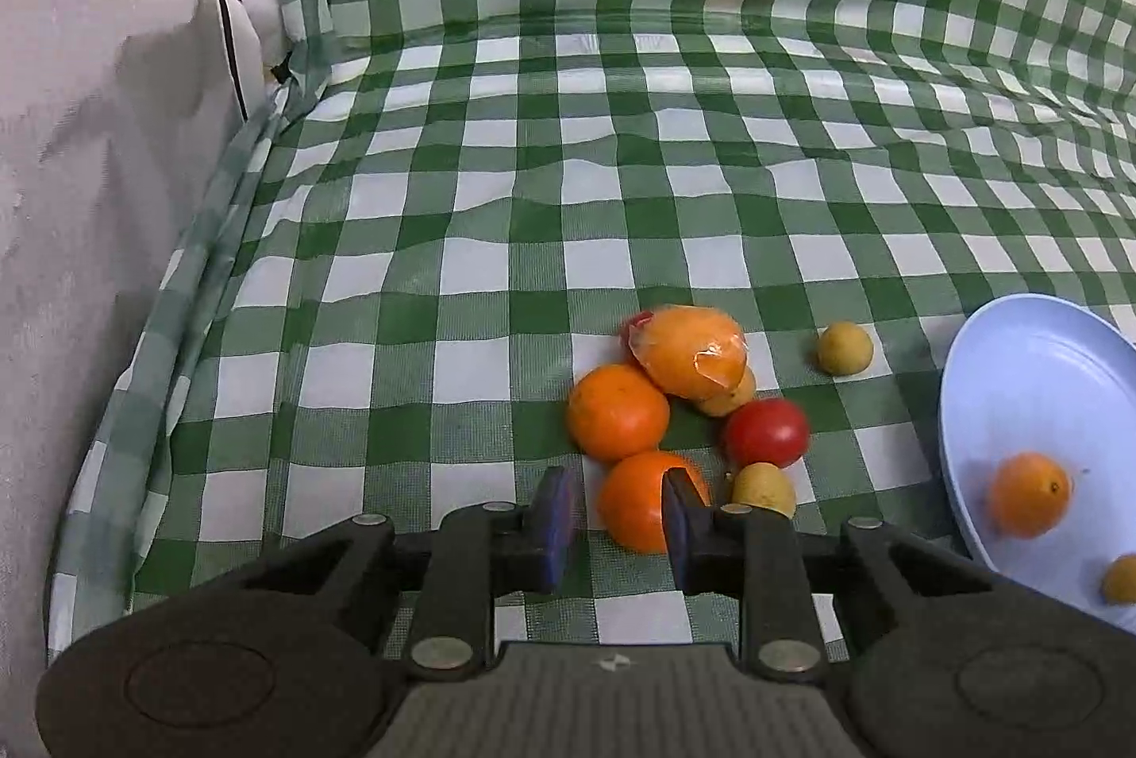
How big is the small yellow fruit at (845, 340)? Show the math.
Physical size: about 2.6 cm
Opposite edges: (845, 321), (845, 375)
Size in pixels = 375 - 321 = 54 px
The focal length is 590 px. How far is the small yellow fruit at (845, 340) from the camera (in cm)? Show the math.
Depth = focal length * physical size / size in pixels = 590 * 2.6 / 54 = 28.4 cm
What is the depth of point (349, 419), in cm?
23.4
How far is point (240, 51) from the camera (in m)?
0.303
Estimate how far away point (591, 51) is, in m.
0.423
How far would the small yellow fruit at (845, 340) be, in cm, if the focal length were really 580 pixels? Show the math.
Depth = focal length * physical size / size in pixels = 580 * 2.6 / 54 = 27.9 cm
